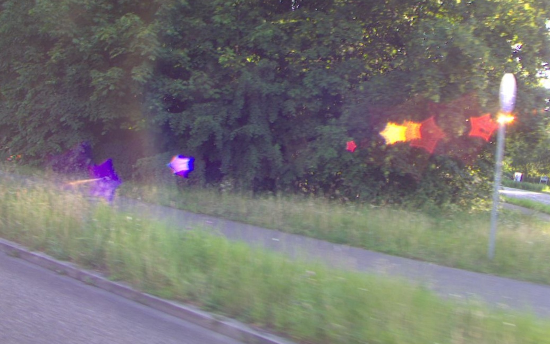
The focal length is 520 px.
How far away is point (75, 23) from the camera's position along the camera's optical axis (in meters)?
15.7

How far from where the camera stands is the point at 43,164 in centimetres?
1640

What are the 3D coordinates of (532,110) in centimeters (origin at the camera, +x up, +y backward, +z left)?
(166, -1484, -723)

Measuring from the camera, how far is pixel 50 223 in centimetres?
683

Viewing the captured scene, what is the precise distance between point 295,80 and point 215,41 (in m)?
2.66

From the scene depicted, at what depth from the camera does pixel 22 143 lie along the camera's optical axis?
16646 mm

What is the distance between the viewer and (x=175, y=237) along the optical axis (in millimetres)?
6868

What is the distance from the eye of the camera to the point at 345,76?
1485 centimetres

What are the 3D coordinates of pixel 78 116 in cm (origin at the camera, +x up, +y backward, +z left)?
(161, -1555, 586)

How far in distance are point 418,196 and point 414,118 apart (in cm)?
210

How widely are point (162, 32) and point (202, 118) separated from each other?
262 cm

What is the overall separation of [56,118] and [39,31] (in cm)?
293

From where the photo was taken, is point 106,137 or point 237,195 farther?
point 106,137

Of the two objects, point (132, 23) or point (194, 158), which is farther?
point (194, 158)

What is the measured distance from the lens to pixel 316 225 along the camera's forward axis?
10.0m

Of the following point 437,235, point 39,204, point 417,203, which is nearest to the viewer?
point 39,204

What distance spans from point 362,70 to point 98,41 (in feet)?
24.5

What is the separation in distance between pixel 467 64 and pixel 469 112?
2737mm

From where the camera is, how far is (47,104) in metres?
16.1

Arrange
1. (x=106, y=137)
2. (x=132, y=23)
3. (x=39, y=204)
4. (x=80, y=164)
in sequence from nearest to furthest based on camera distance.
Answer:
(x=39, y=204)
(x=132, y=23)
(x=80, y=164)
(x=106, y=137)

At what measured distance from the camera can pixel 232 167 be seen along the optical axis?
48.9 feet

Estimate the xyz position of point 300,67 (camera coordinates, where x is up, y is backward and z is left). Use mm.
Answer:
(2978, -15430, -762)

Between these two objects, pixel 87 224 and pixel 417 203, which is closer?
pixel 87 224
